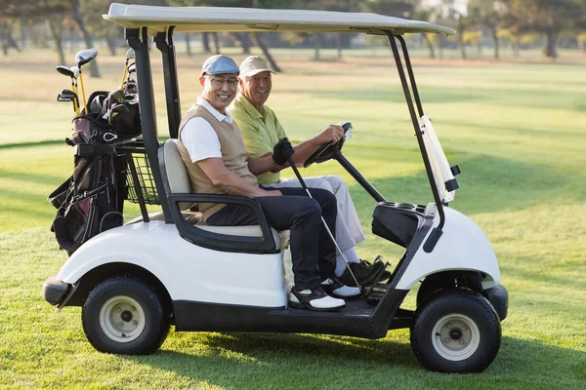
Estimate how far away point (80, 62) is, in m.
8.301
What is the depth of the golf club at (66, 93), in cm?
830.8
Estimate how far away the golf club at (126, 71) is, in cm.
798.2
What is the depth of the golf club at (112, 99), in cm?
800.4
